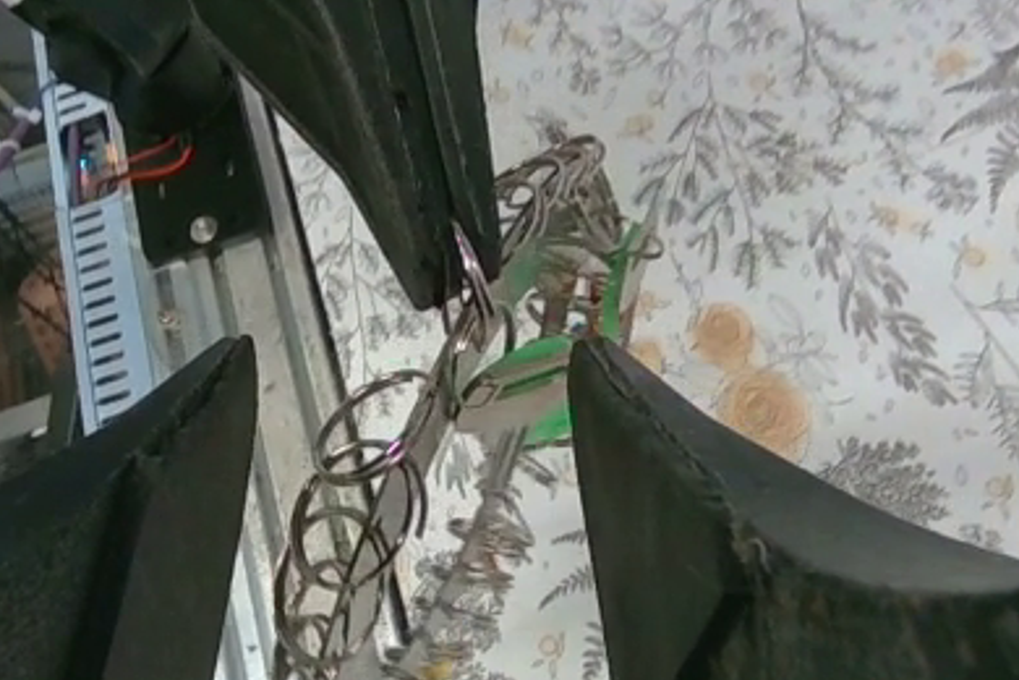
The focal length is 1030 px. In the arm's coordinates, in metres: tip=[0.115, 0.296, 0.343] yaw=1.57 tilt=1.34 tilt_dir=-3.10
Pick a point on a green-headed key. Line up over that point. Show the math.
Green-headed key: pixel (547, 364)
Where the gripper would land: (425, 374)
Offset right in the image ≈ 0.018 m
Offset up in the image ≈ 0.002 m
Image right, in the arm's axes = (cos(yaw), sin(yaw)) = (cos(1.57), sin(1.57)) = (0.001, 1.000)
Image up, in the arm's axes = (-sin(yaw), cos(yaw)) = (-1.000, 0.001)
Move = offset right * image right + offset up * image up = 0.018 * (0.001, 1.000) + 0.002 * (-1.000, 0.001) = (-0.002, 0.018) m
Goal = tip + move = (0.115, 0.296) + (-0.002, 0.018) = (0.113, 0.314) m
Length of the move = sqrt((-0.002)^2 + 0.018^2) = 0.018 m
Lined up already (within 0.02 m)? 0.018 < 0.02, so yes
